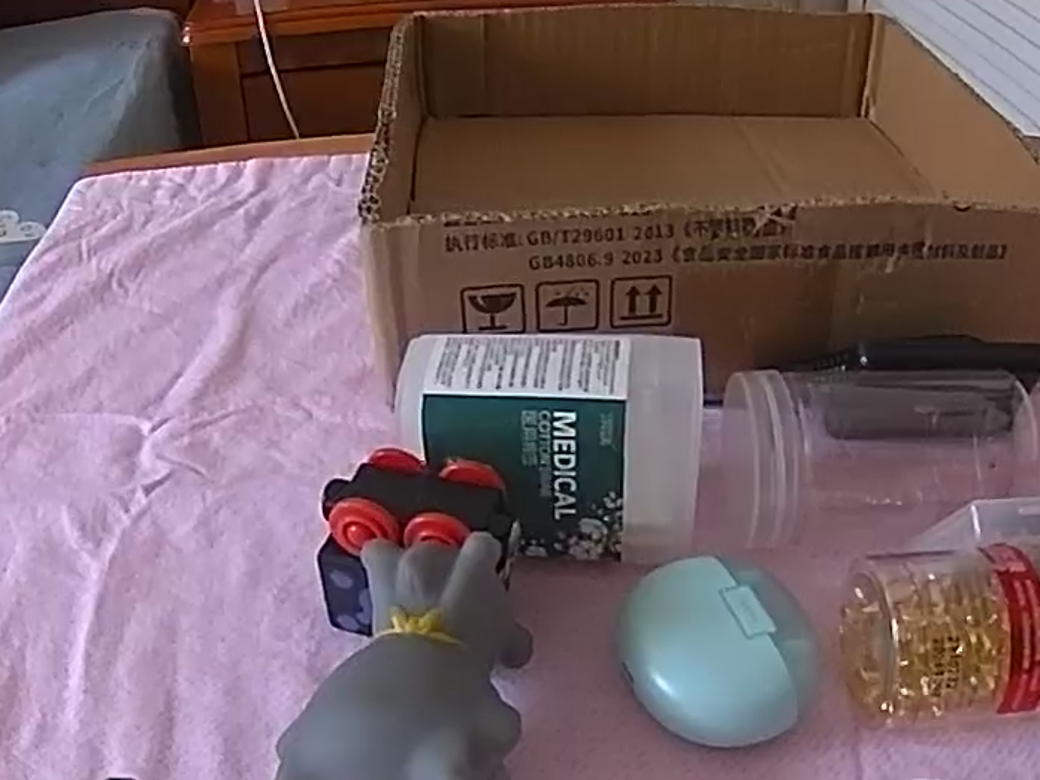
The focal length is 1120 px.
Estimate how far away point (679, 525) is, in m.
0.316
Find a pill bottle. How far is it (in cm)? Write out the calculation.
Location: (592, 423)
Edges: (405, 446), (699, 449)
Size in the image = sqrt((699 - 405)^2 + (449 - 446)^2) = 294 px
True size: about 8.0 cm
Depth = focal length * true size / size in the image = 1120 * 8.0 / 294 = 30.5 cm
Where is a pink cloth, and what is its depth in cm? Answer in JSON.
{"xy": [85, 598], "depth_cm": 33.1}
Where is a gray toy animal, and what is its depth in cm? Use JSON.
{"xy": [401, 740], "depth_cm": 24.2}
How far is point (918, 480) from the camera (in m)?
0.316
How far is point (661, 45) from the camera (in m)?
0.538
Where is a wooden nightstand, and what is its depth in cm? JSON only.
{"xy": [326, 12], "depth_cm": 96.9}
